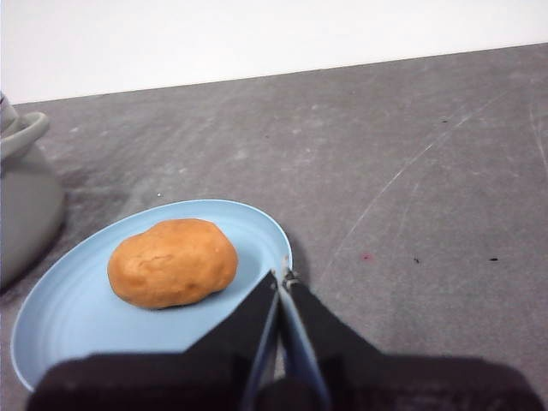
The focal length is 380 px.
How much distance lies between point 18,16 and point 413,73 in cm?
76.8

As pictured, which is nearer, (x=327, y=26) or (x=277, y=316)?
(x=277, y=316)

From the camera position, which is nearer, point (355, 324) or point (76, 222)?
point (355, 324)

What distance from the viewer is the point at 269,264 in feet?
0.982

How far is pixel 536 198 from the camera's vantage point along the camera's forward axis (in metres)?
0.325

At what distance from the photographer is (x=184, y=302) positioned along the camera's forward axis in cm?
27.0

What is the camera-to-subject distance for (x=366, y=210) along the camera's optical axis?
350mm

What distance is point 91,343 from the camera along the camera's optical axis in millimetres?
266

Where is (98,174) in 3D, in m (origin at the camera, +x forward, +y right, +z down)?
(0.504, -0.237, -0.039)

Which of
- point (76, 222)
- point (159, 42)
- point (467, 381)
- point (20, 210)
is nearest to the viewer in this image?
point (467, 381)

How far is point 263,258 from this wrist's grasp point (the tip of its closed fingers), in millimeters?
174

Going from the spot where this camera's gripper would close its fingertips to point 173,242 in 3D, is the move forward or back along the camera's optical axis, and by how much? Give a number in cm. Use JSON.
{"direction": "forward", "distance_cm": 12.6}

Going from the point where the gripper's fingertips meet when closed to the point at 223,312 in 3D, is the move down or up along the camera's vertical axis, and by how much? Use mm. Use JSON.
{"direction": "down", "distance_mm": 50}

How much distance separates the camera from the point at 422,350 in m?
0.229

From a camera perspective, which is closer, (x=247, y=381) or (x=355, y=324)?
(x=247, y=381)

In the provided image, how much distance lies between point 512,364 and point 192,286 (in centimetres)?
19.6

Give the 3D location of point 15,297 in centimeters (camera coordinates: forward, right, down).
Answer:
(32.8, -22.4, 7.9)

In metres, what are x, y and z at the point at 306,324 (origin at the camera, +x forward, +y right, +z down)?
(0.090, 0.006, 0.028)

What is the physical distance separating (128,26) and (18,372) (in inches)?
27.51

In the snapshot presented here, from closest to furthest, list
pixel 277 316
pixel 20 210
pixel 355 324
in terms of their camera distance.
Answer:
pixel 277 316 → pixel 355 324 → pixel 20 210

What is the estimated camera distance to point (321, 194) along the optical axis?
0.382 metres

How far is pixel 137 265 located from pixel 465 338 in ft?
0.686

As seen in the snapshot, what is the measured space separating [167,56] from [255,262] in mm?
616

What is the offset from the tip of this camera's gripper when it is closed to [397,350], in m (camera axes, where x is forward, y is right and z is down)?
(0.097, 0.070, 0.061)

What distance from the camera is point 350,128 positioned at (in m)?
0.495

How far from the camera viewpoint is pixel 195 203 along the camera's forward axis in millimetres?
360

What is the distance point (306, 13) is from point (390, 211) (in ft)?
1.607
